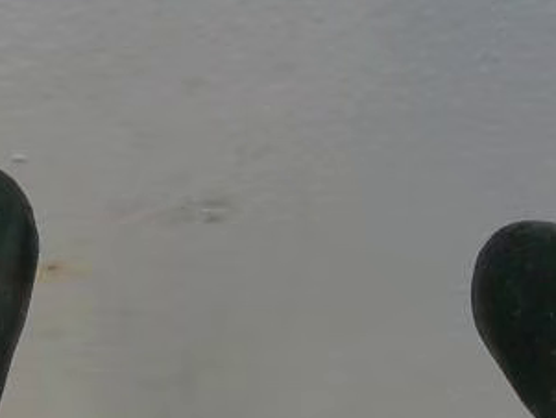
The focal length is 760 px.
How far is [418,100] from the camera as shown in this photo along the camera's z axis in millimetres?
318

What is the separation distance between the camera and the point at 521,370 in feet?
0.317

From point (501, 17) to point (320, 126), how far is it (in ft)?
0.274

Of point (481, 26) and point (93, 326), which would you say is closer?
point (481, 26)

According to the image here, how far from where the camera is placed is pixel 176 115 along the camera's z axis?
303mm

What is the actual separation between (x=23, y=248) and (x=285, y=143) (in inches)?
9.07

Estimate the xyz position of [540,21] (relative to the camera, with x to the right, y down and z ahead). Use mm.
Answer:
(104, -75, 305)

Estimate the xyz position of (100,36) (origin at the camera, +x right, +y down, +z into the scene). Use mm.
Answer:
(-68, -66, 278)

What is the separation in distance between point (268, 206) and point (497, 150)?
105mm

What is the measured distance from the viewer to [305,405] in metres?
0.414

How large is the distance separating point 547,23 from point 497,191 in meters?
0.081

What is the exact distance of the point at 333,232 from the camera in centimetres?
35.1

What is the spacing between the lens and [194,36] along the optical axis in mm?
285

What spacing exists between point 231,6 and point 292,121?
57mm

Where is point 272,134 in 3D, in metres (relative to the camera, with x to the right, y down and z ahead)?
(-0.003, -0.032, 0.316)

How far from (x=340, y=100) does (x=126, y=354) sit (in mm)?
168

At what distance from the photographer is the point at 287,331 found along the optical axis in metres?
0.381

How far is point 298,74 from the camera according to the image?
302 millimetres

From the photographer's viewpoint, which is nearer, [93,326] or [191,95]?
[191,95]

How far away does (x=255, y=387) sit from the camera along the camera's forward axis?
401 mm
